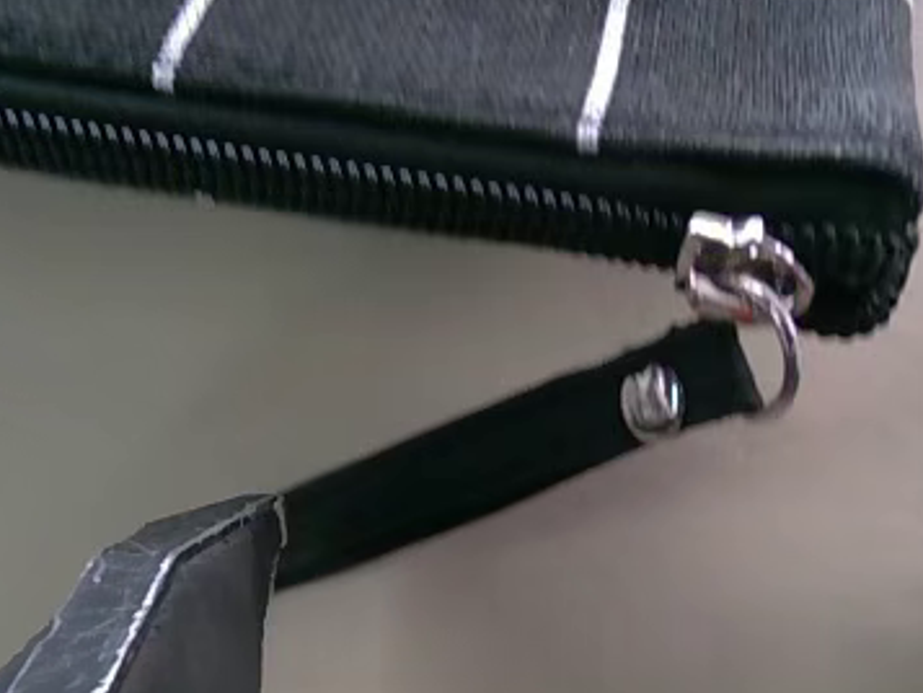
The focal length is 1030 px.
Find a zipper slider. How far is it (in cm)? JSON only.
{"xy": [743, 275], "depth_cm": 9.8}
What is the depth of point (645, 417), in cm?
11.3
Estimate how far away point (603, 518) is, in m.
0.12
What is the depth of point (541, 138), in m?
0.10
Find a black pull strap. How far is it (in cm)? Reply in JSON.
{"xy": [469, 469], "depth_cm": 11.8}
